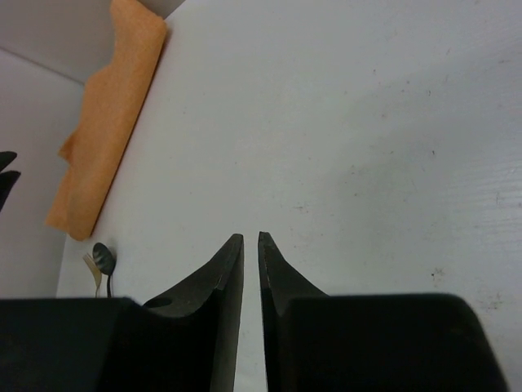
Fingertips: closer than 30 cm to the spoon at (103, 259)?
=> No
